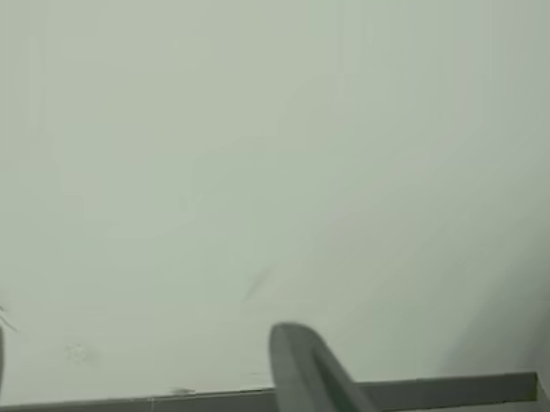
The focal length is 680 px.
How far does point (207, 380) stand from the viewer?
0.69 m

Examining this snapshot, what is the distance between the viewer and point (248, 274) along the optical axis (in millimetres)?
641

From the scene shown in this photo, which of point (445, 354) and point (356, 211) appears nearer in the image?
point (356, 211)

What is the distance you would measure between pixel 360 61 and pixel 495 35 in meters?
0.11

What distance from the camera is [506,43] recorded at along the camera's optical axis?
0.59 m

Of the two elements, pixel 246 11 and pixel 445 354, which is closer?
pixel 246 11

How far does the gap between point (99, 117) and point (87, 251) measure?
12.6 centimetres

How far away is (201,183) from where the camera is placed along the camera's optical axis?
0.58m

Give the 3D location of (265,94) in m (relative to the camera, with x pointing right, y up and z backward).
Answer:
(-0.009, 0.088, -0.557)

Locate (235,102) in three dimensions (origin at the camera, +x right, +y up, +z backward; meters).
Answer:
(-0.033, 0.082, -0.553)

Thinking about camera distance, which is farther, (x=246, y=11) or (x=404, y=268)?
(x=404, y=268)

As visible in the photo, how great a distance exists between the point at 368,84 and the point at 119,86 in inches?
8.00

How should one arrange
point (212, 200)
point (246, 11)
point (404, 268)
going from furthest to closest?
point (404, 268)
point (212, 200)
point (246, 11)

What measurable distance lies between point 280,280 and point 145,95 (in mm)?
229

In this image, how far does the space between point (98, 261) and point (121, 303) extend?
0.05 meters

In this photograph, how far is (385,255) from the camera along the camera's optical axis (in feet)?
2.21

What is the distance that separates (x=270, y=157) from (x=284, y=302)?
160 mm

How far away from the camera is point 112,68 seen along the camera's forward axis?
0.51 meters

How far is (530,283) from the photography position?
745mm

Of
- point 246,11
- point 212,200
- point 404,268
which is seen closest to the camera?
point 246,11

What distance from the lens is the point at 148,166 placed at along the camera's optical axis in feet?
1.83

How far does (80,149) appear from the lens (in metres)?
0.53

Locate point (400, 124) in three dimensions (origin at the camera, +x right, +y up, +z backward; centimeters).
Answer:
(10.3, 6.7, -60.6)
